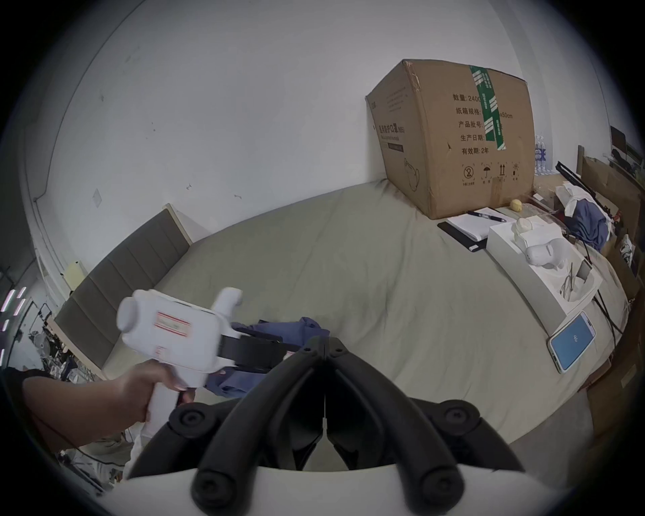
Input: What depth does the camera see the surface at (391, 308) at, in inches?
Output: roughly 13.6in
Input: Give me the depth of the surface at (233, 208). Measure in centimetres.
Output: roughly 117.5cm
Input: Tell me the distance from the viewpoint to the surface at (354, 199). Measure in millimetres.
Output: roughly 869mm
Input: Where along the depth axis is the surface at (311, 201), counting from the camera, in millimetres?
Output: roughly 1043mm
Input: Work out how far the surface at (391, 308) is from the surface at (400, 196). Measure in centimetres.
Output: roughly 58.8cm
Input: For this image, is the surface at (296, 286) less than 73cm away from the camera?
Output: yes
